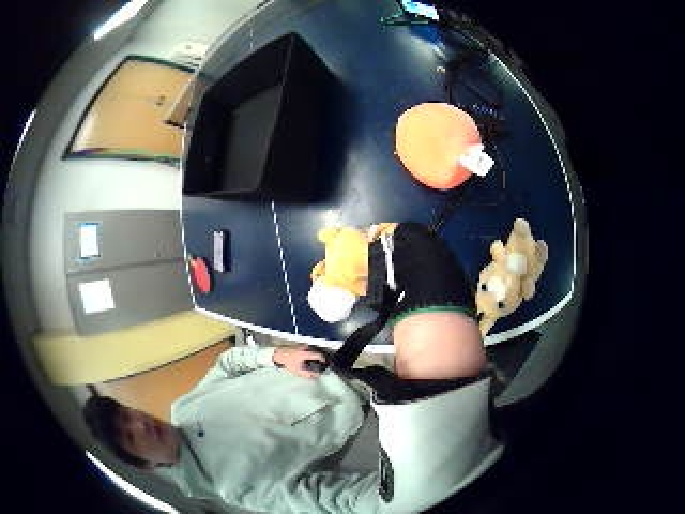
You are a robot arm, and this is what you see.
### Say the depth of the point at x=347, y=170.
roughly 288 mm

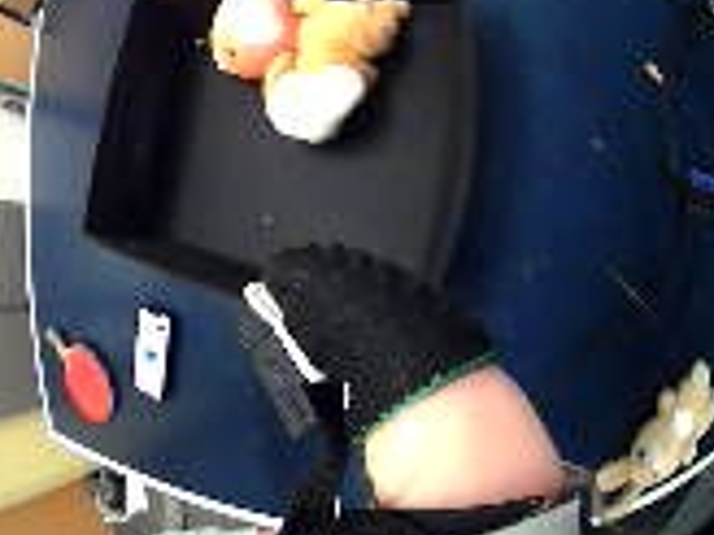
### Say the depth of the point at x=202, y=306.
roughly 435 mm

